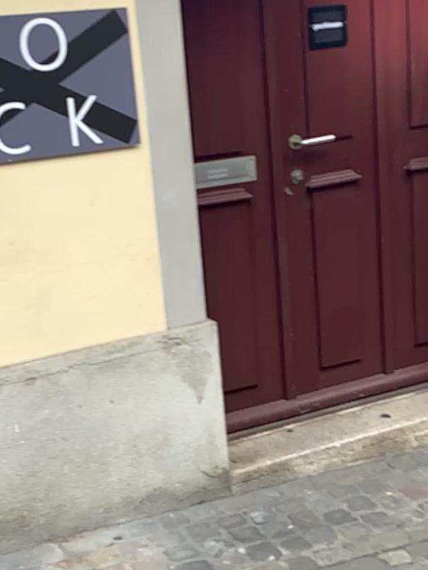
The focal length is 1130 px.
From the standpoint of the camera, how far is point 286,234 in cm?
385

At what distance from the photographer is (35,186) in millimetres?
3157

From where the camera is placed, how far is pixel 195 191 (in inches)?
143

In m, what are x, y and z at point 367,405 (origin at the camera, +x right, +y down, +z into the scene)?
(0.55, 0.43, 4.05)

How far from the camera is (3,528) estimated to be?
10.8 feet

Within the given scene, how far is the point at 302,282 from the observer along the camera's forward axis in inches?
154

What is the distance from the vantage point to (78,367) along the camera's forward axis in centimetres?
331

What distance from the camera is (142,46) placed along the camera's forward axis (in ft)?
10.6

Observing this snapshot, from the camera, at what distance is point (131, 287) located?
336cm

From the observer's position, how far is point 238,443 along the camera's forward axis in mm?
3831
